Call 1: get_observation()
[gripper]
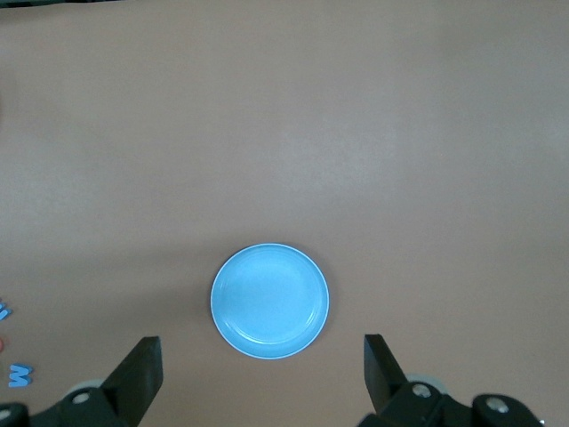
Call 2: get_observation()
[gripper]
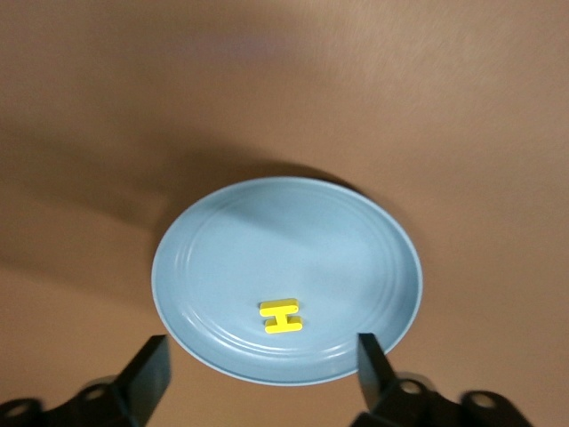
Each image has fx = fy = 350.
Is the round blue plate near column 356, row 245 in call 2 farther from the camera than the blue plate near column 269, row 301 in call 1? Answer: no
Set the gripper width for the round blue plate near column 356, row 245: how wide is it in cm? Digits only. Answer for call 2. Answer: 19.2
